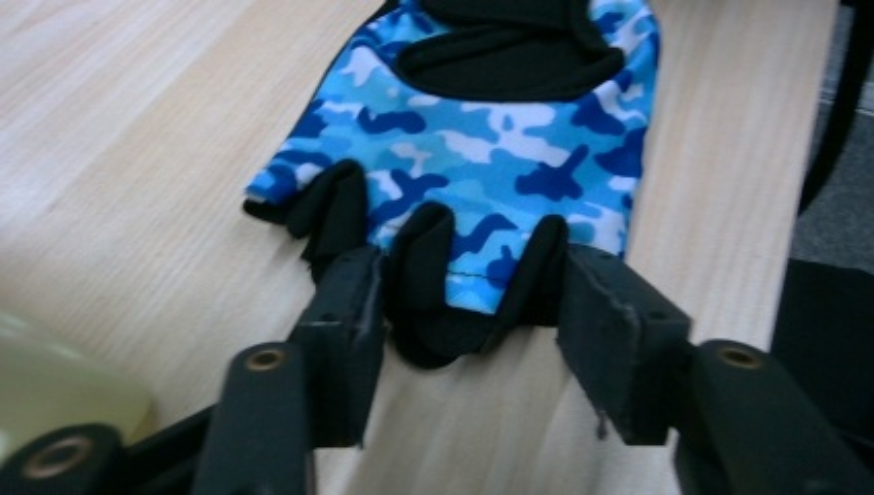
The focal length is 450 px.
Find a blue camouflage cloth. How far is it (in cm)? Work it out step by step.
Pixel: (518, 161)
Edges: (273, 156), (640, 156)
Apparent size = 640 - 273 = 367 px
Actual size ≈ 10.2 cm
Depth = focal length * actual size / apparent size = 450 * 10.2 / 367 = 12.5 cm
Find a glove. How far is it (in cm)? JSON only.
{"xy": [456, 159], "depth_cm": 12.3}
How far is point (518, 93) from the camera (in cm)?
12.9
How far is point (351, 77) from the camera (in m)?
0.13
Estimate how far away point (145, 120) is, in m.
0.14
